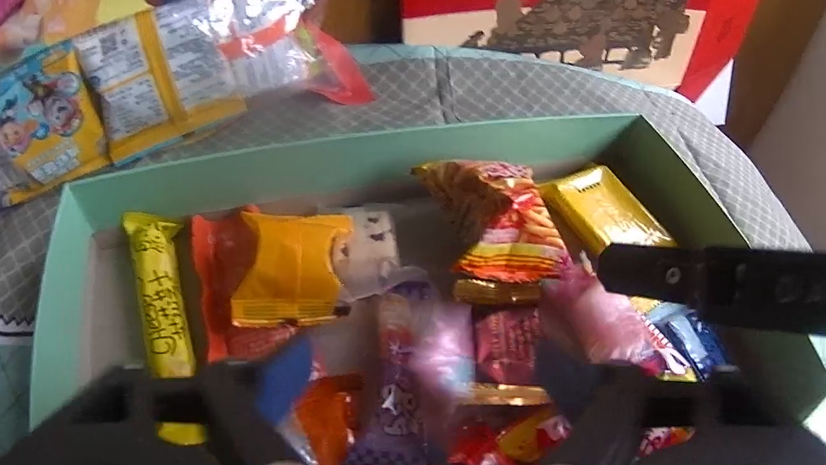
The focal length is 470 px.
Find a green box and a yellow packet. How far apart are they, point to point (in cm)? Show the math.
Green box: pixel (87, 320), depth ≈ 20.3 cm
Yellow packet: pixel (291, 282), depth ≈ 21.1 cm
Gap in the image plane ≈ 12.1 cm
Depth gap = 21.1 - 20.3 = 0.8 cm
Distance = √(gap in the image plane² + depth gap²) = √(12.1² + 0.8²) = 12.1 cm
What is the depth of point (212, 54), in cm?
27.9
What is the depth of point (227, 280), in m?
0.22
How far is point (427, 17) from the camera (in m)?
0.38
